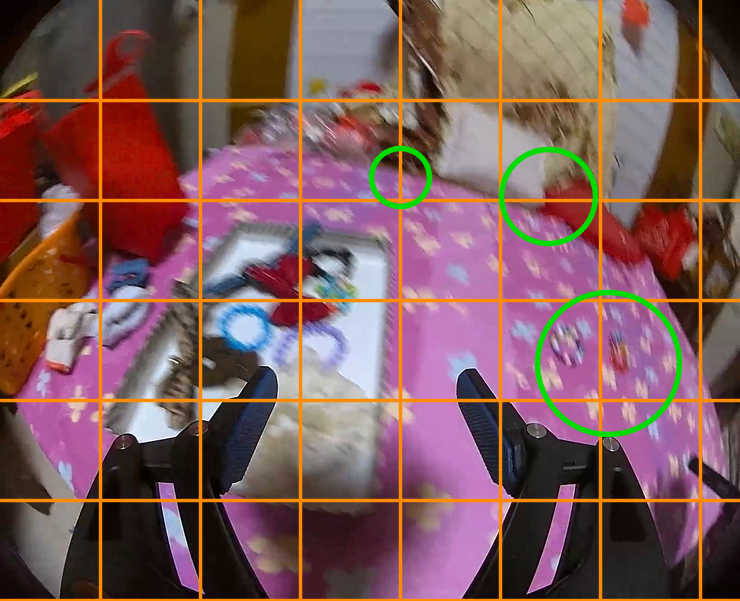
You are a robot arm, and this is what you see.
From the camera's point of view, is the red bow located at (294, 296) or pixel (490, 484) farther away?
the red bow located at (294, 296)
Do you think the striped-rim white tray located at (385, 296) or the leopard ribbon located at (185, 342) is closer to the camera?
the leopard ribbon
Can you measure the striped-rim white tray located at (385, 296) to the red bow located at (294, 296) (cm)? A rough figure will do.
approx. 10 centimeters
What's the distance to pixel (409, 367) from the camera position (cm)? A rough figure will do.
approx. 28 centimeters
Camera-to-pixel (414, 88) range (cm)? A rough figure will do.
approx. 78 centimeters
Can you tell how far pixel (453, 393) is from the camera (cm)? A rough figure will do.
approx. 26 centimeters
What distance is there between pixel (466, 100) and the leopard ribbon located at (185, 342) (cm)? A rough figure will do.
approx. 119 centimeters
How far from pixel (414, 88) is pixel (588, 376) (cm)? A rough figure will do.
approx. 99 centimeters
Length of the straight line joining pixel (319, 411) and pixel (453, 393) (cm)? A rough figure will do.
approx. 14 centimeters
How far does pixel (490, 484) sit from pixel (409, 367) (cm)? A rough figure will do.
approx. 14 centimeters
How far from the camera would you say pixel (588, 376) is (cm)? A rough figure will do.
approx. 29 centimeters
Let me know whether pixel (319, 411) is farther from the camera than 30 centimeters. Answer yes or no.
no
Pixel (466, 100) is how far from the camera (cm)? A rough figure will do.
approx. 86 centimeters
